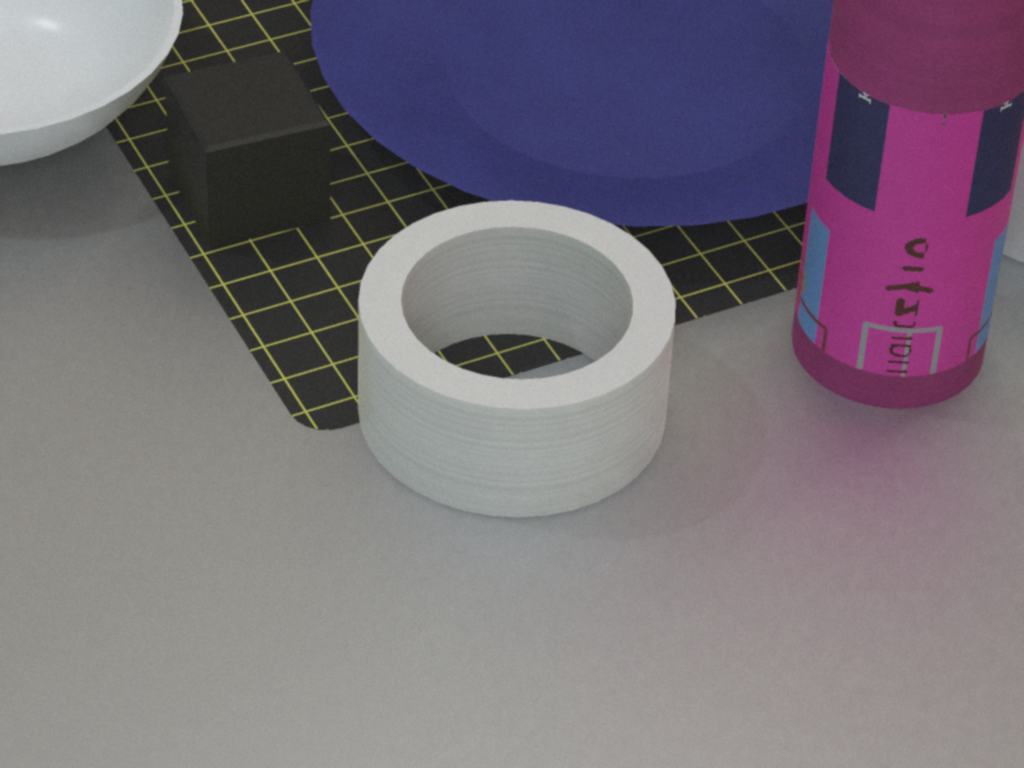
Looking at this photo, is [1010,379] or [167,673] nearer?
[167,673]

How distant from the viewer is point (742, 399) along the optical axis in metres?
1.084

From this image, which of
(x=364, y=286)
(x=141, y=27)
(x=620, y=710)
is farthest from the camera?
(x=141, y=27)

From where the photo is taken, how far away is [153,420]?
106.6 centimetres

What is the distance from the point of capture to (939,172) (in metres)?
1.014

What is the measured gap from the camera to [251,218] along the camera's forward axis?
3.703 feet

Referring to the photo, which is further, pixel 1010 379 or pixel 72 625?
pixel 1010 379

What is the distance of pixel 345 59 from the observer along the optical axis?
118.4 centimetres

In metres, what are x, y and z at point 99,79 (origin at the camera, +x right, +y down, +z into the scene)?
(-0.154, -0.114, 1.192)

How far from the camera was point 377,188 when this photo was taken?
3.807 feet

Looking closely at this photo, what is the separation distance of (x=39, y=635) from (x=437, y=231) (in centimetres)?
19.3

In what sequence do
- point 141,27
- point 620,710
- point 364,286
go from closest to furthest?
point 620,710 < point 364,286 < point 141,27

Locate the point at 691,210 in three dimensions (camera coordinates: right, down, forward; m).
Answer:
(0.063, -0.061, 1.128)

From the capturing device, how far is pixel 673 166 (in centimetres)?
116.9

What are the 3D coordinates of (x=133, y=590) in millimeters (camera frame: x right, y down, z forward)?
(-119, 65, 1008)

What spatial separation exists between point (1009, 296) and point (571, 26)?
0.213 m

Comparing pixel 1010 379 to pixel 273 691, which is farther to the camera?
pixel 1010 379

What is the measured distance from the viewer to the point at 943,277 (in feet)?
3.430

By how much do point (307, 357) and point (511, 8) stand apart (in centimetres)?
21.2

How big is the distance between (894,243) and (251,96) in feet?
0.785

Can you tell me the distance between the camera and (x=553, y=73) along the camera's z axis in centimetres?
120.8

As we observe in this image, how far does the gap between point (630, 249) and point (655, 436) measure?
0.063m

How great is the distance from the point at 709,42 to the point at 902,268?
8.41 inches
